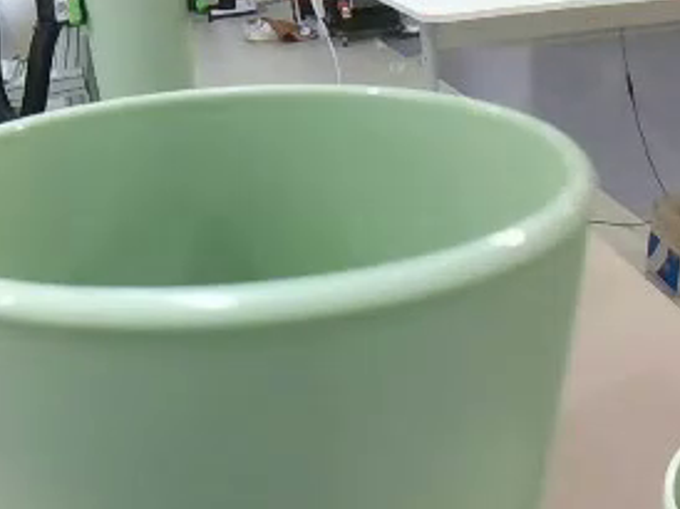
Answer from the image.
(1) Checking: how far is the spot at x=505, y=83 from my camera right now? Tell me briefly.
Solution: It's about 432.3 cm away.
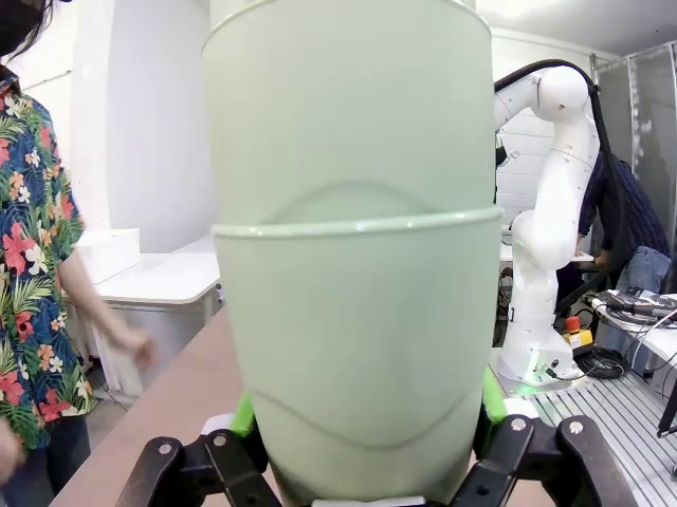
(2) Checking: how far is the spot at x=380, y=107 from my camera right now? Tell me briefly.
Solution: It's about 6.7 cm away.
